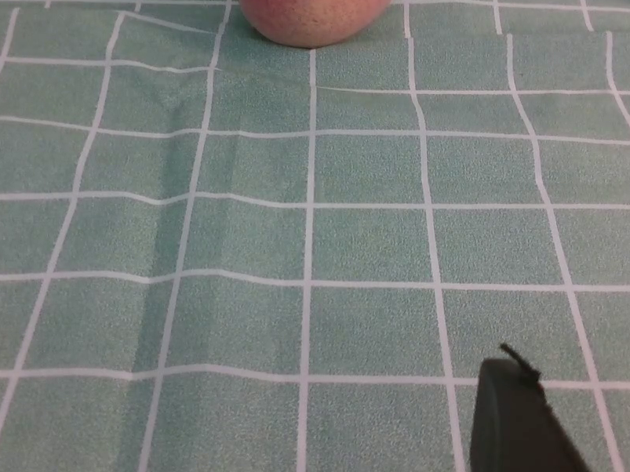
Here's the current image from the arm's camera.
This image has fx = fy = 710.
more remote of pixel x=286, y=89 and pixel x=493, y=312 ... pixel x=286, y=89
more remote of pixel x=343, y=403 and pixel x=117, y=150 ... pixel x=117, y=150
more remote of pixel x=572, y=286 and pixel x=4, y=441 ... pixel x=572, y=286
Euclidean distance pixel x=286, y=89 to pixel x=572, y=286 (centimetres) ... 14.2
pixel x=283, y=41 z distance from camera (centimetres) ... 32.4
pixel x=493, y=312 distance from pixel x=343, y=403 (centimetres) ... 6.2
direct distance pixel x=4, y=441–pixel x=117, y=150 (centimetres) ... 12.5
